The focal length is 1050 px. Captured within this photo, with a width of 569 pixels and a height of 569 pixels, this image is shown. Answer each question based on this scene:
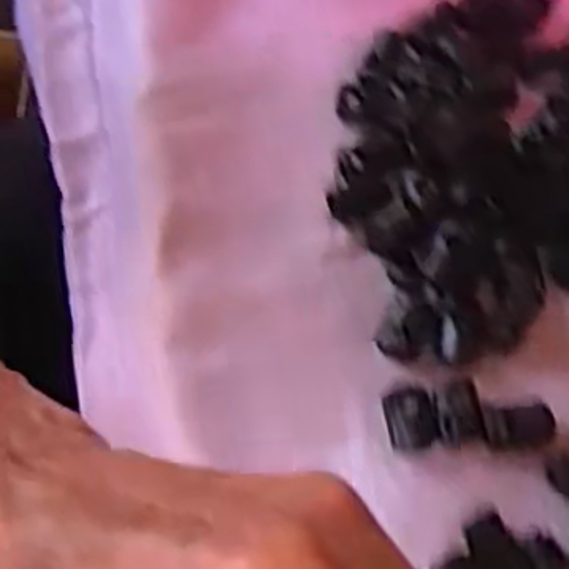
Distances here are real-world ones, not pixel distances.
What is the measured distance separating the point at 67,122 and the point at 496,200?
153 millimetres

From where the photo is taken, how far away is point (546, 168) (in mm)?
346

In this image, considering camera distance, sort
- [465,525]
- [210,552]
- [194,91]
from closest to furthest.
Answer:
[210,552] → [465,525] → [194,91]

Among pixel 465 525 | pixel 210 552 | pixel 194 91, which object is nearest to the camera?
pixel 210 552

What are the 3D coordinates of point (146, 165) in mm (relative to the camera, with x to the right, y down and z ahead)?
(-46, -40, 347)

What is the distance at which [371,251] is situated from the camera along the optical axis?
33.6 centimetres

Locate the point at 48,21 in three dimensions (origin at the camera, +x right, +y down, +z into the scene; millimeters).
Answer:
(-88, -98, 380)

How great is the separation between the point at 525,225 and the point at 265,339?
0.093 m

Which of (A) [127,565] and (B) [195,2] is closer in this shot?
(A) [127,565]

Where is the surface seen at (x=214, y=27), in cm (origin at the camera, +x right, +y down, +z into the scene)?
(-2.4, -9.0, 35.9)

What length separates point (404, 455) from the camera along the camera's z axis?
316mm

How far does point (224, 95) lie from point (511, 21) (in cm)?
10.5

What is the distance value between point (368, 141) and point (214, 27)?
6.8cm

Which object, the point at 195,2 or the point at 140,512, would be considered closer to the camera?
the point at 140,512

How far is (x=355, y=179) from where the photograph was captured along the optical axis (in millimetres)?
344

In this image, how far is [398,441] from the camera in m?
0.315

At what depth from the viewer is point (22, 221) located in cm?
81.6

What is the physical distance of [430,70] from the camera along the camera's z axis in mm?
350

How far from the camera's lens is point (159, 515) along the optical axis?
0.736 ft

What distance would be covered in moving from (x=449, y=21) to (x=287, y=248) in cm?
10.0

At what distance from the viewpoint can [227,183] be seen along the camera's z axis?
34.4 cm

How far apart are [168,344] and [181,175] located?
0.056m

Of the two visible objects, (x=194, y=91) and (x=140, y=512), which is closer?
(x=140, y=512)
